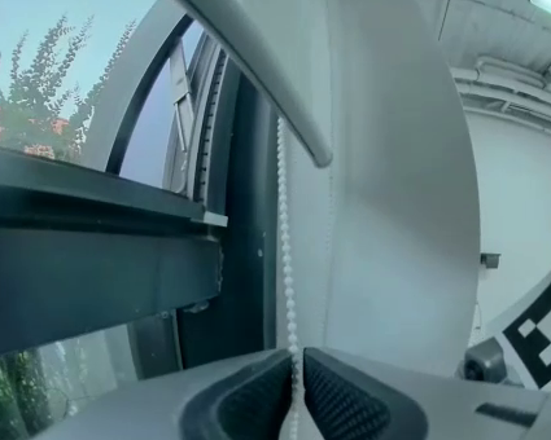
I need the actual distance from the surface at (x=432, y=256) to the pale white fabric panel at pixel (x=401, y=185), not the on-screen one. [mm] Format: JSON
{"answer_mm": 82}
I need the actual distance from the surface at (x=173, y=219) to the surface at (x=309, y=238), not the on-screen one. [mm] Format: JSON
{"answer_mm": 140}
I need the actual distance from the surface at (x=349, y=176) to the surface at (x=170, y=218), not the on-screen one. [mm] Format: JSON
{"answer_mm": 181}
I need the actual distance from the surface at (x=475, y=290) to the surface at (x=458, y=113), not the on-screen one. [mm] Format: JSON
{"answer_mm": 206}
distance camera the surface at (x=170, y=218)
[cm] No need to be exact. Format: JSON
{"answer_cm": 15}
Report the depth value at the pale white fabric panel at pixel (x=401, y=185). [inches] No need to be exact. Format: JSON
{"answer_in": 7}
